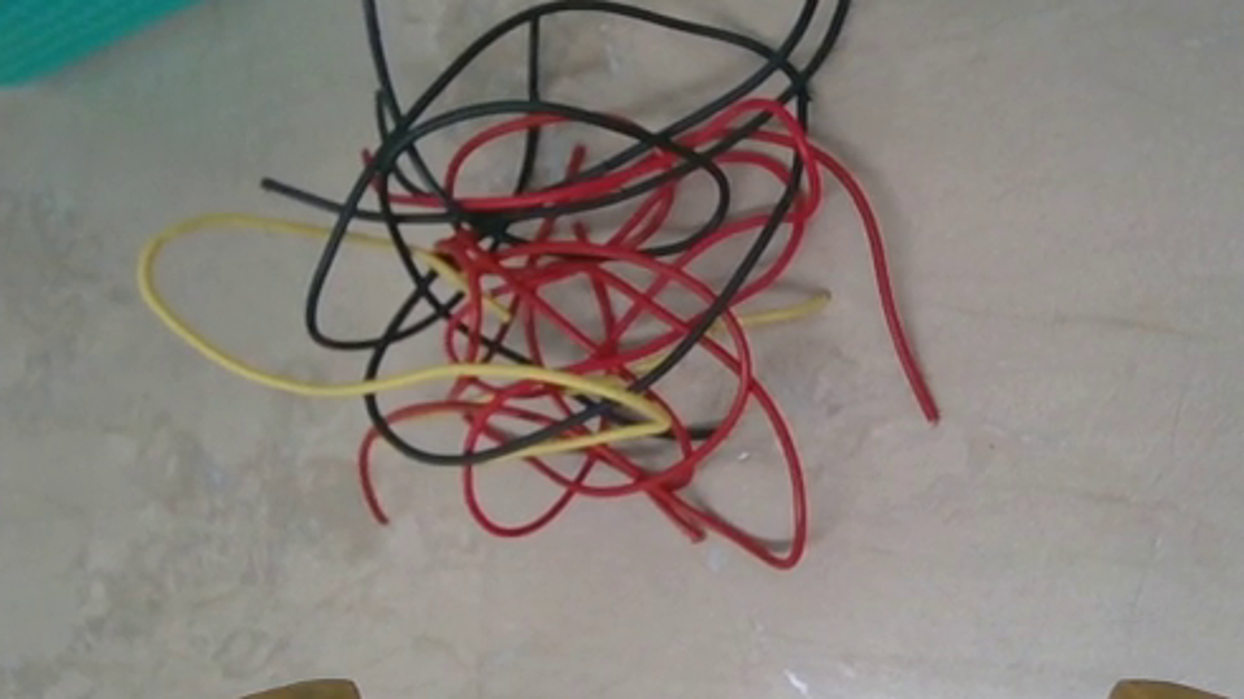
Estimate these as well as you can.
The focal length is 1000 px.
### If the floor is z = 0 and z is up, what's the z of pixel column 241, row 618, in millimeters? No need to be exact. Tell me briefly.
It's 0 millimeters up.

